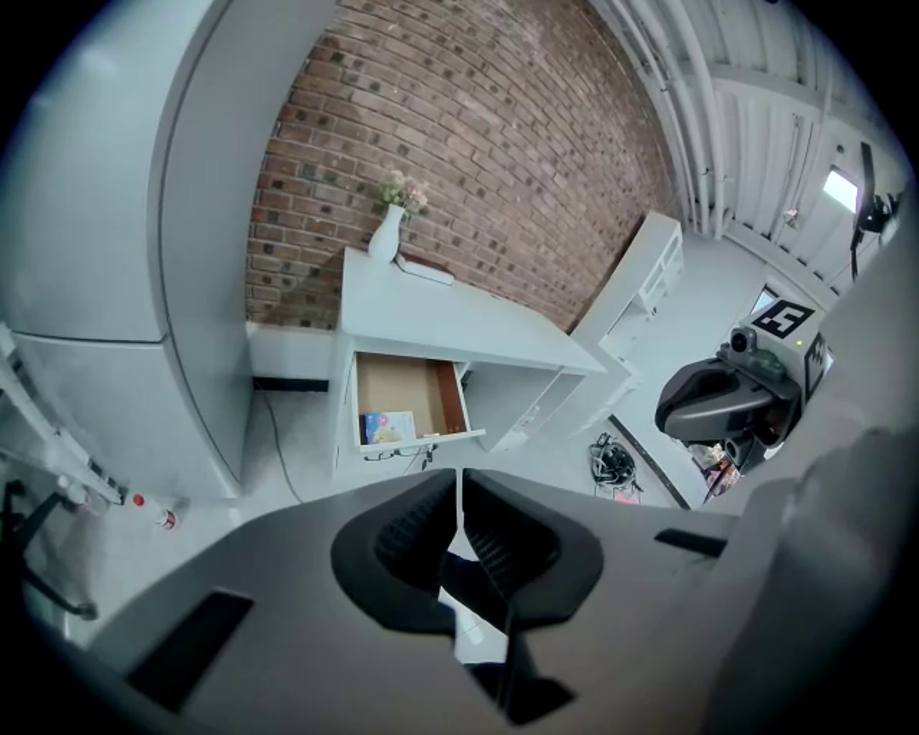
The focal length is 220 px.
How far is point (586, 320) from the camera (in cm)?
182.3
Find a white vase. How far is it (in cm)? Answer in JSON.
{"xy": [384, 243], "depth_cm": 72.3}
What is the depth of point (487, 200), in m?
0.871
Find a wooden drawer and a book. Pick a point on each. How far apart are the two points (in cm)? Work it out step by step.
Wooden drawer: at (425, 389), depth ≈ 69.2 cm
Book: at (409, 264), depth ≈ 77.0 cm
Gap across the image ≈ 47.1 cm
Depth gap = 77.0 - 69.2 = 7.8 cm
Straight-line distance = sqrt(gap across the image^2 + depth gap^2) = sqrt(47.1^2 + 7.8^2) = 47.7 cm
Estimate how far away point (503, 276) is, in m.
1.225
